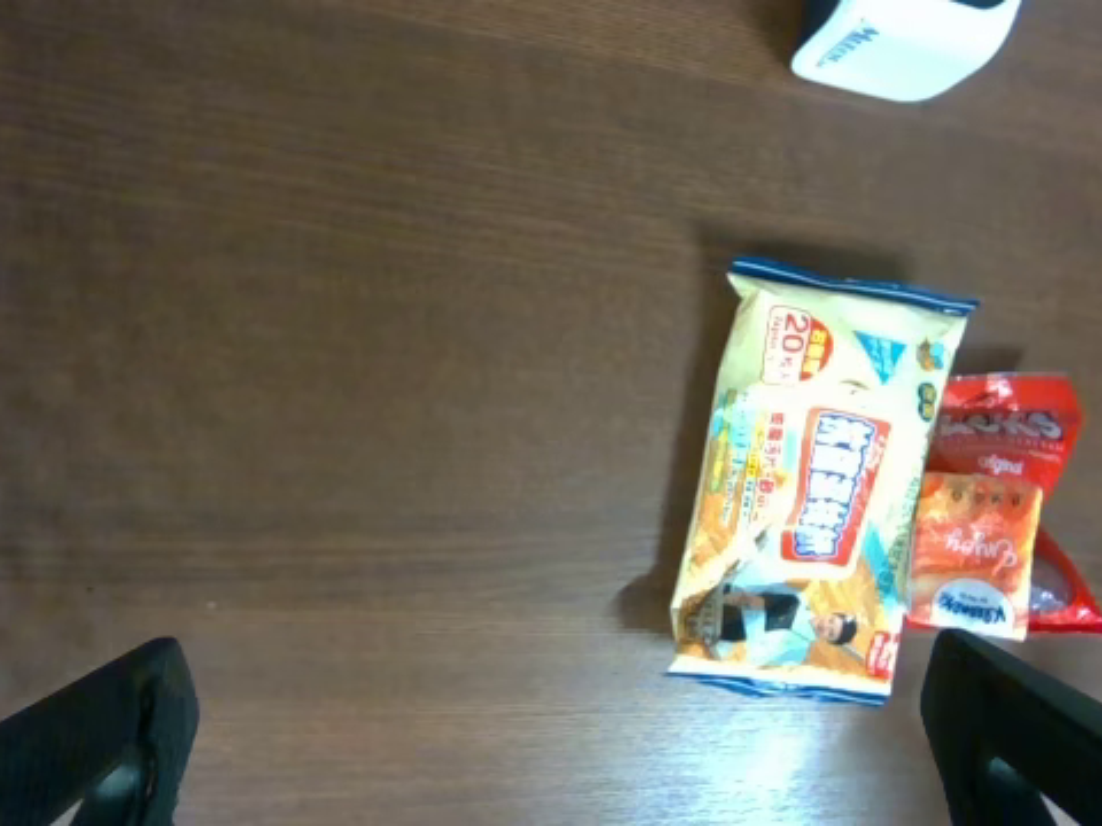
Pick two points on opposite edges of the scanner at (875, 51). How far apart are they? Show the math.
Actual span ~ 9.5 cm
Edges: (795, 51), (997, 51)
Apparent span = 997 - 795 = 202 px
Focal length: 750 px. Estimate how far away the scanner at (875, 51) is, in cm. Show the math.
Depth = focal length * actual span / apparent span = 750 * 9.5 / 202 = 35.3 cm
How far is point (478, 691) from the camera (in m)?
0.383
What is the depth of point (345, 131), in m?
0.346
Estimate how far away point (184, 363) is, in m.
0.338
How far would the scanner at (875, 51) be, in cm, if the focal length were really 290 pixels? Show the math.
Depth = focal length * actual span / apparent span = 290 * 9.5 / 202 = 13.6 cm
